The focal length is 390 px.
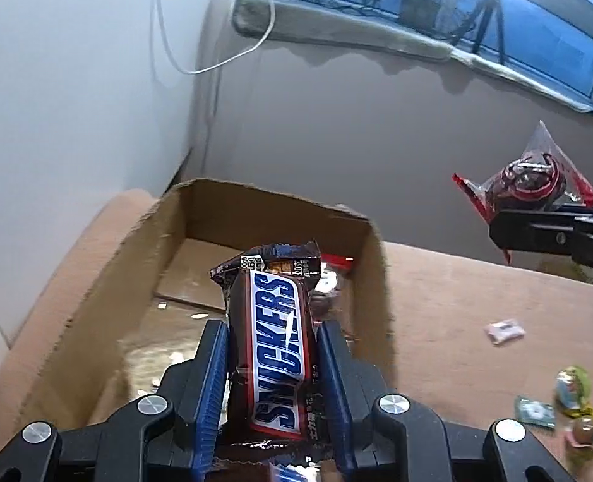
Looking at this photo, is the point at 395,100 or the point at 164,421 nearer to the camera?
the point at 164,421

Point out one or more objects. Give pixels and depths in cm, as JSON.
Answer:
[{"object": "open cardboard box", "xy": [372, 286], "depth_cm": 28.0}, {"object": "white packet", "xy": [505, 331], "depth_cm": 33.5}, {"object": "tan tabletop", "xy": [470, 292], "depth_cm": 37.3}]

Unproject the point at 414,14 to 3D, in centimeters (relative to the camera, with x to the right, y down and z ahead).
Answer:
(40.8, -75.5, 110.0)

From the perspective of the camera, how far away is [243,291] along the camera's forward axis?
0.410 ft

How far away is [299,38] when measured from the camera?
2.147ft

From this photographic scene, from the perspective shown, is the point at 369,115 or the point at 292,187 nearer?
the point at 369,115

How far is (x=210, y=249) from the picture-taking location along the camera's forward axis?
1.103ft

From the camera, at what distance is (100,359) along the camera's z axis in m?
0.204

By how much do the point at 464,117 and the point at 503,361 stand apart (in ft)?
1.919

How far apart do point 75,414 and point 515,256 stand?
1.058m

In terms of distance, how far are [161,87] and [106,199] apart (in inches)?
7.84

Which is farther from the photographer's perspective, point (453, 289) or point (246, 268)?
point (453, 289)

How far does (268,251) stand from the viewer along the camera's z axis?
0.144 metres

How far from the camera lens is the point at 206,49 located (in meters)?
0.656

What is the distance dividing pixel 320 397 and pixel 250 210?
0.783 ft

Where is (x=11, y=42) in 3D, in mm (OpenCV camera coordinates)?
(-171, -120, 164)

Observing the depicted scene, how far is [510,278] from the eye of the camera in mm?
409

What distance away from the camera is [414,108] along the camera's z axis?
28.75 inches
